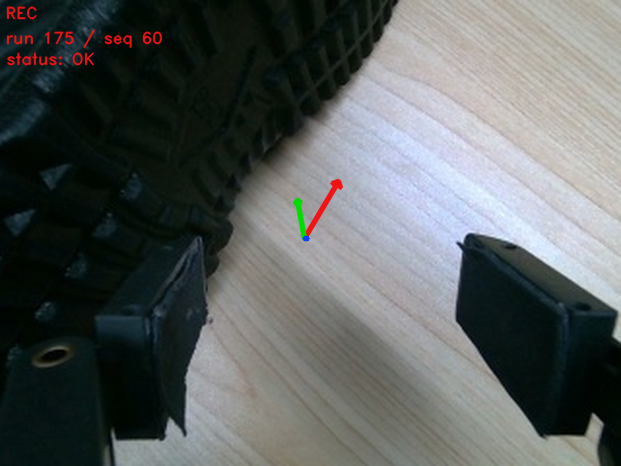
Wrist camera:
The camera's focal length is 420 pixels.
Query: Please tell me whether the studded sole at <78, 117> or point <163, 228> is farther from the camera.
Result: point <163, 228>
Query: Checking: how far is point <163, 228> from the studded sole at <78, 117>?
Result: 3.0 centimetres
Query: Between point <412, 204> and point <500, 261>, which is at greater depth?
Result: point <412, 204>
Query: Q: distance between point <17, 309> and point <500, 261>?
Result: 9.2 centimetres
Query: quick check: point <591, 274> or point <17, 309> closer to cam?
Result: point <17, 309>
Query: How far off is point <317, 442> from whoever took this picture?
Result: 13.6 centimetres
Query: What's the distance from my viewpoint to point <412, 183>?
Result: 15.4 centimetres
